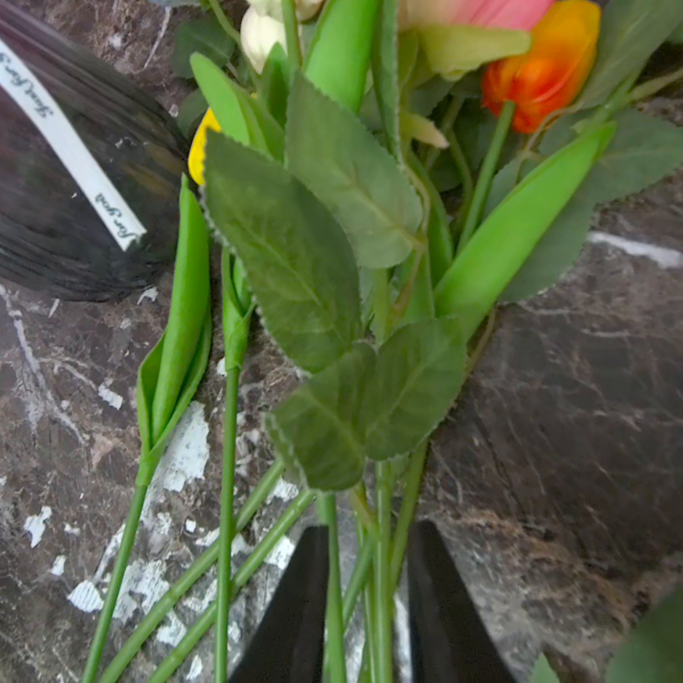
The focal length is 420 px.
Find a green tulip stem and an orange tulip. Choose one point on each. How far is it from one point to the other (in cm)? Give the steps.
Green tulip stem: pixel (489, 166), depth ≈ 14.7 cm
Orange tulip: pixel (539, 78), depth ≈ 14.1 cm
Gap in the image plane ≈ 3.0 cm
Depth gap = 14.7 - 14.1 = 0.6 cm
Distance = √(gap in the image plane² + depth gap²) = √(3.0² + 0.6²) = 3.1 cm
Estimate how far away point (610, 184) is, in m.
0.147
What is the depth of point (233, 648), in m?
0.165
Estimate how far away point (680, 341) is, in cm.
13.9
